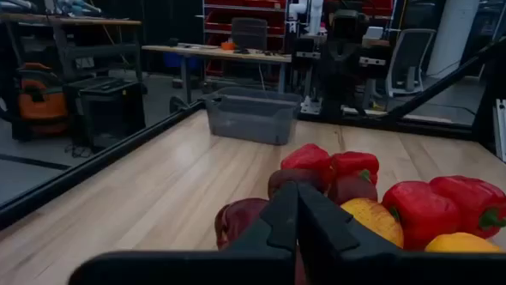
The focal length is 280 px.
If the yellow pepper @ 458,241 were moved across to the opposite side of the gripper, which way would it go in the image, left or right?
left

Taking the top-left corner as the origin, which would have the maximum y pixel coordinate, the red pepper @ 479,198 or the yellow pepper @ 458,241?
the yellow pepper

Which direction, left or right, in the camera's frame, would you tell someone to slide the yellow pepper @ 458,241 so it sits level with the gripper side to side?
left

